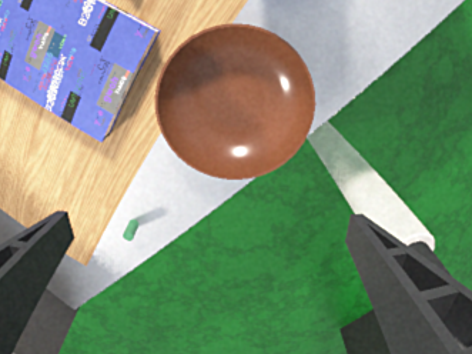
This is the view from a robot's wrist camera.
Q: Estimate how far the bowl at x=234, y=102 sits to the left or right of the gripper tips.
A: right by 1.2 centimetres
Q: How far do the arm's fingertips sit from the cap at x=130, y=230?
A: 32.1 centimetres
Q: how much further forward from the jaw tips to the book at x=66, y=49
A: 23.1 centimetres
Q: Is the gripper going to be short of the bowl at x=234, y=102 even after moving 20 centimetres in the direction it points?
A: yes
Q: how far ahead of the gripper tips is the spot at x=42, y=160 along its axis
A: 26.3 centimetres
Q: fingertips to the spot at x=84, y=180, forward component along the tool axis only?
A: 26.4 centimetres
